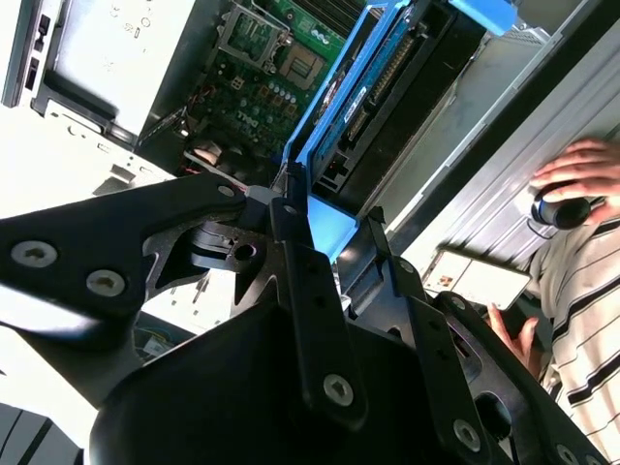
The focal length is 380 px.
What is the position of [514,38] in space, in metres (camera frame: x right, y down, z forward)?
(0.188, -0.175, 0.345)

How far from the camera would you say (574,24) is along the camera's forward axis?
0.267 meters

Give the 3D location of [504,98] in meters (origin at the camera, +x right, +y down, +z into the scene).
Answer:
(0.151, -0.102, 0.294)

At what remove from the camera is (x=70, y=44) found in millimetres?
292

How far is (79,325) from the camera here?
6.1cm

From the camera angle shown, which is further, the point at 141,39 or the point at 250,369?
the point at 141,39

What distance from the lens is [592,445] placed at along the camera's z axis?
3.42 inches

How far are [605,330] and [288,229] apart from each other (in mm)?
721

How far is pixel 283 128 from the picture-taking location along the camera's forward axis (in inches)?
18.26

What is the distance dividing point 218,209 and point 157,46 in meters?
0.250

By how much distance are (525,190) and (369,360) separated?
0.524m

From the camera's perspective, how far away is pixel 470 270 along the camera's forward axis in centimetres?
57.6

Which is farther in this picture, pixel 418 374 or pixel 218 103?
pixel 218 103

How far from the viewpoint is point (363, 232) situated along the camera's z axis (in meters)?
0.145

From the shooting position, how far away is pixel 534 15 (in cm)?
28.0

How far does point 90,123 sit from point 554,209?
524 mm

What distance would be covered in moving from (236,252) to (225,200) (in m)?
0.016

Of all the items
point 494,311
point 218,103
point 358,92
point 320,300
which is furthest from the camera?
point 494,311

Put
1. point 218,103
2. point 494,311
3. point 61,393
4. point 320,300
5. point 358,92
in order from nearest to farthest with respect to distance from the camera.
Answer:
point 61,393, point 320,300, point 358,92, point 218,103, point 494,311

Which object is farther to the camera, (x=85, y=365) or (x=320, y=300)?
(x=320, y=300)

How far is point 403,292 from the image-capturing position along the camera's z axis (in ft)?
0.361

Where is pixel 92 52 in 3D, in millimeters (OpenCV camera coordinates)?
(-168, -138, 295)

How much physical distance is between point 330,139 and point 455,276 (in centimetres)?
49.6
